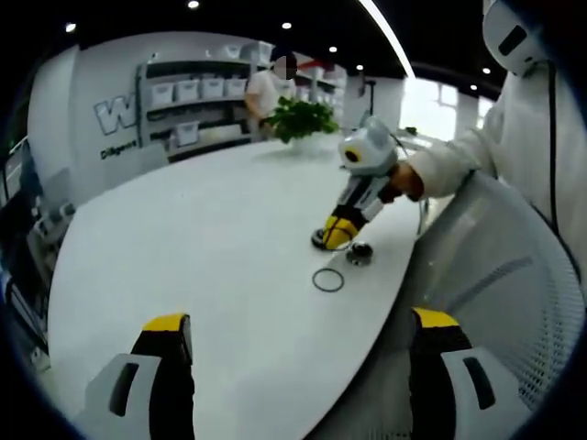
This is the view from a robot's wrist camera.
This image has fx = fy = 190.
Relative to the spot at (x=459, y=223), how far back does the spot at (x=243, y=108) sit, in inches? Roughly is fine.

92in

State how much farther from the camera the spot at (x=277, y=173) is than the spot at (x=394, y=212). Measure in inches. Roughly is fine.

9in

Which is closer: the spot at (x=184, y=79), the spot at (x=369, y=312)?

The spot at (x=369, y=312)

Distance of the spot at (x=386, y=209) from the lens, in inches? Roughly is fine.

18in

